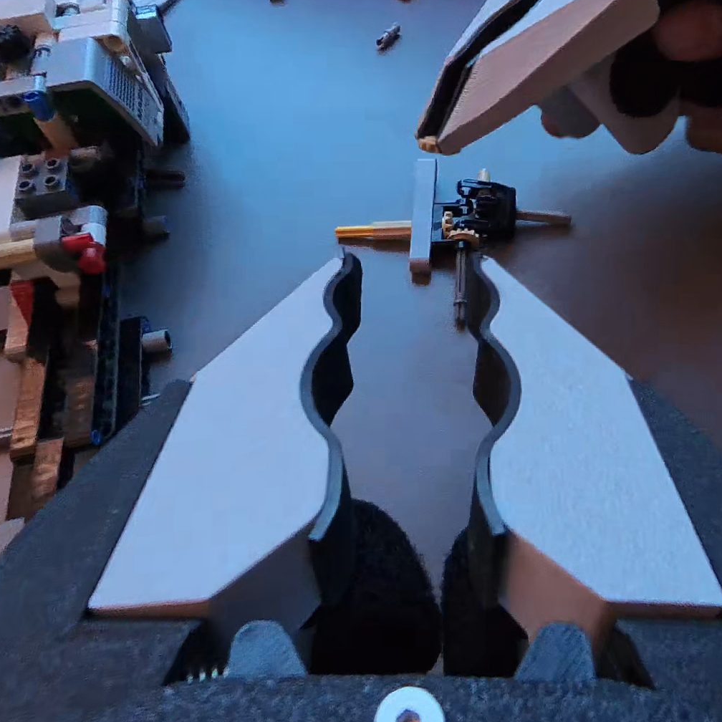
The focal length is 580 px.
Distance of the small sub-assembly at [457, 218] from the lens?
around 0.223 m
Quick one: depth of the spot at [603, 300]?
around 0.207 m
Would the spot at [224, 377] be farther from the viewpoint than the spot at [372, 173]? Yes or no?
no
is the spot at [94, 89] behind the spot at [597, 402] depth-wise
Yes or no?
yes
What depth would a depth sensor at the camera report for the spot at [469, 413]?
around 0.194 m
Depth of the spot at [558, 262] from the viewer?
around 0.217 m
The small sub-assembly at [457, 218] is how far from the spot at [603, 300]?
around 0.065 m
